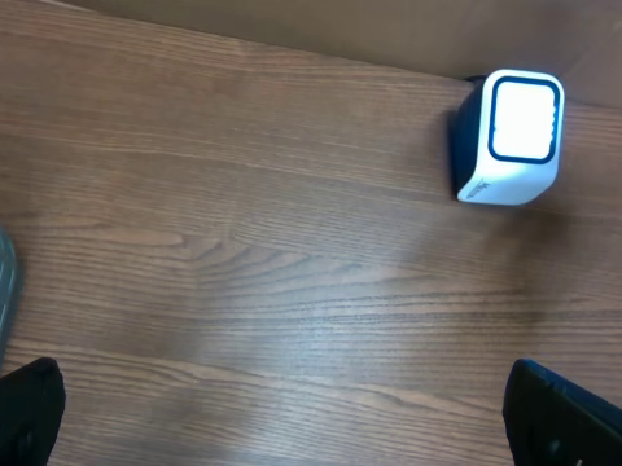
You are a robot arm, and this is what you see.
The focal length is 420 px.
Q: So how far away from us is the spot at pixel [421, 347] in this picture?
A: Depth: 17.2 in.
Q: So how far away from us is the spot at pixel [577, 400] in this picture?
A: Depth: 3.0 in.
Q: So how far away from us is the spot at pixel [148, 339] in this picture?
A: Depth: 15.3 in.
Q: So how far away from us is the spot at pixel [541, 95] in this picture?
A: Depth: 17.5 in.
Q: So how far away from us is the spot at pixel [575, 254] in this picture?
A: Depth: 19.7 in.
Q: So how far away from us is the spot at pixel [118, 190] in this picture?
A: Depth: 16.8 in.
